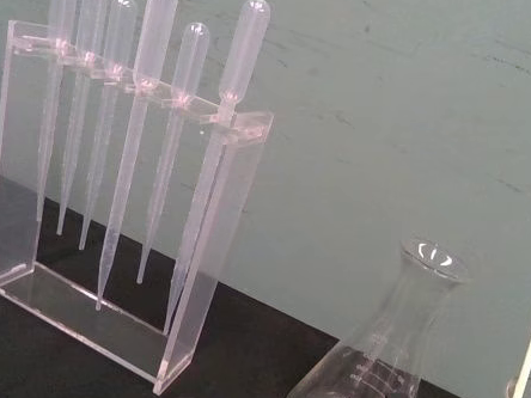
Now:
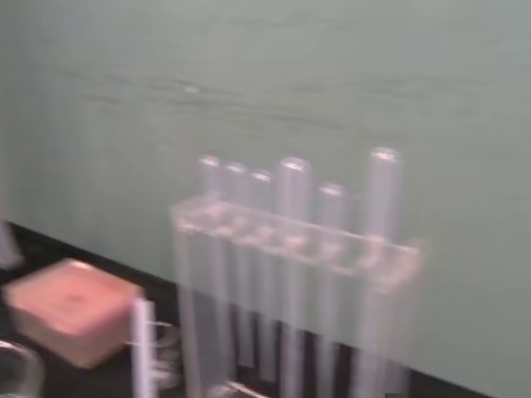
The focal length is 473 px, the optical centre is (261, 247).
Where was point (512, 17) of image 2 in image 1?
out of view
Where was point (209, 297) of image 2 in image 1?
[31, 145]
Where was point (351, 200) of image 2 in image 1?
[193, 134]
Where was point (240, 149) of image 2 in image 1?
hidden
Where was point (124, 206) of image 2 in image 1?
out of view
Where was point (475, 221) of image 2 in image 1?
[302, 178]
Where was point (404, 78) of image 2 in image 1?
[270, 24]
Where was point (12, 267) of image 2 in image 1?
out of view
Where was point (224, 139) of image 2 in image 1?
hidden
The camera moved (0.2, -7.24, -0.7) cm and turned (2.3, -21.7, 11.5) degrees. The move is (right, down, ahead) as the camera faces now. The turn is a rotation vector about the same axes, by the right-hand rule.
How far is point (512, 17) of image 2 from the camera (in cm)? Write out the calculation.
Match in image 1: out of view, so can't triangulate
Depth by eye ≈ 51.0 cm
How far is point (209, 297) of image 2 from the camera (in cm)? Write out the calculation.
Match in image 1: (31, 145)
Lens distortion: small
Without the rotation = (31, 145) rotated by (-2.3, 21.7, -11.5) degrees = (214, 200)
Parallax in y = 200 - 297 = -97 px
Pixels from centre = 200 - 247 = -47 px
Depth = (focal length × move down - pixels from centre × move ahead) / parallax = (473 × (-7.24) - (-47) × (-0.7)) / (-97) = (-3424.52 - 32.9) / (-97) = -3457.42 / (-97) = 35.6 cm
